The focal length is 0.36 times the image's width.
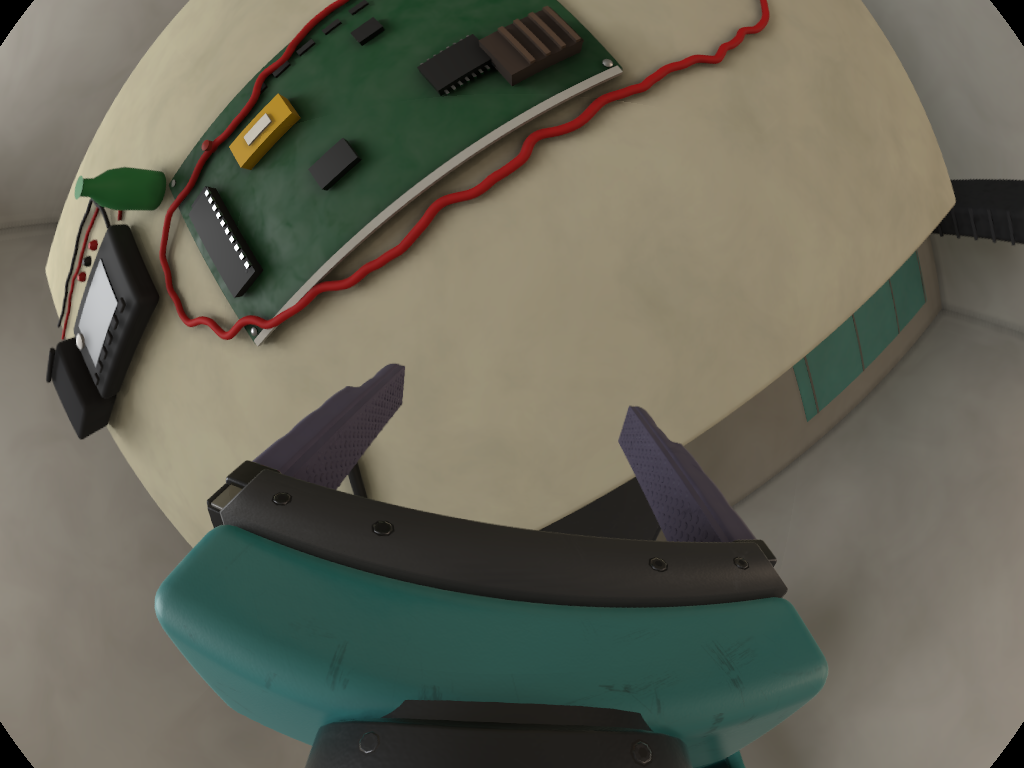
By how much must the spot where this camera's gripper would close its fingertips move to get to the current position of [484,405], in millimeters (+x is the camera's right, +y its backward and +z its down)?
(-35, -238, 14)

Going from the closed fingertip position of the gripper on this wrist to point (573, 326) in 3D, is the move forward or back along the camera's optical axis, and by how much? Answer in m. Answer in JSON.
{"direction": "forward", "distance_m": 0.206}

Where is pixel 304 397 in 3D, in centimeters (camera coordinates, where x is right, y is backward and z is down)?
(-28.2, -44.8, 1.8)

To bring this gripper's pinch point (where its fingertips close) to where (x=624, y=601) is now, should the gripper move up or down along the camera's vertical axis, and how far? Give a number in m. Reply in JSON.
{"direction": "down", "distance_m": 0.029}

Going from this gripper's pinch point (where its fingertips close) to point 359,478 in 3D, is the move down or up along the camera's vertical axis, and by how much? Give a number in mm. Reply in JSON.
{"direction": "down", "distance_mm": 119}

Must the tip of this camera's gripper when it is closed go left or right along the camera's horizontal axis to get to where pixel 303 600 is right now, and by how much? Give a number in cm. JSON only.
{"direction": "left", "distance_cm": 3.5}

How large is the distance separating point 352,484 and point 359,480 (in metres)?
0.012

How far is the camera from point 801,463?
126.1 cm

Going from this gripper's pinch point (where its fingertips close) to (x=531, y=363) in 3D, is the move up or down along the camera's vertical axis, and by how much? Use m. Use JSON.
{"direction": "up", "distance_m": 0.036}

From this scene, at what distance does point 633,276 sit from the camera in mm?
394

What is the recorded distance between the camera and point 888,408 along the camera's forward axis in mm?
1048

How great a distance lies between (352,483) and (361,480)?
0.014 m

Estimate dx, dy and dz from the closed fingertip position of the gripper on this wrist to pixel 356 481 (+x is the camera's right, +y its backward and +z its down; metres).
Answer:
(-0.216, -0.259, 0.122)

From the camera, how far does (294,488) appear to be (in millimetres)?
71

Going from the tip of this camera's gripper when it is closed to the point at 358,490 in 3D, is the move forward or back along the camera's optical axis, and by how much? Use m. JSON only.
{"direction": "forward", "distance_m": 0.263}

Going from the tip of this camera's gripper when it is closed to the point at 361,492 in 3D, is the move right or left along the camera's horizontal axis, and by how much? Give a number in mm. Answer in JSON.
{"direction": "left", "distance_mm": 213}

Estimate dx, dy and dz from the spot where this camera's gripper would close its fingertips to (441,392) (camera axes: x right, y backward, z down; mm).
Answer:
(-87, -234, -2)

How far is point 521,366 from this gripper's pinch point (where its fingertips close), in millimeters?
224

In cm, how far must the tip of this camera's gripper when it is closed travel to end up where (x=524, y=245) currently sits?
24.3

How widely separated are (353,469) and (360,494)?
4.1 centimetres
